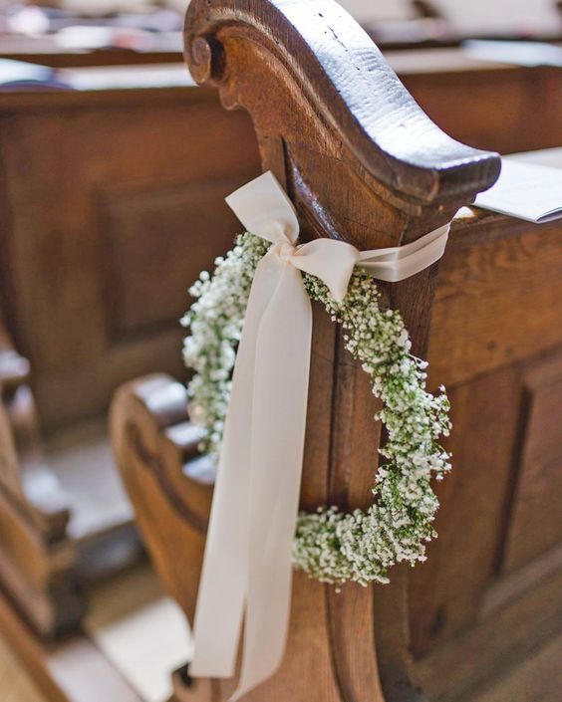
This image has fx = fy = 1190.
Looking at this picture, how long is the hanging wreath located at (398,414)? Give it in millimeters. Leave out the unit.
285
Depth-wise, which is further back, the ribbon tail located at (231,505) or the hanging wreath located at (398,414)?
ribbon tail
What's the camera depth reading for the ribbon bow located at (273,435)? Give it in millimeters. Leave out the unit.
987
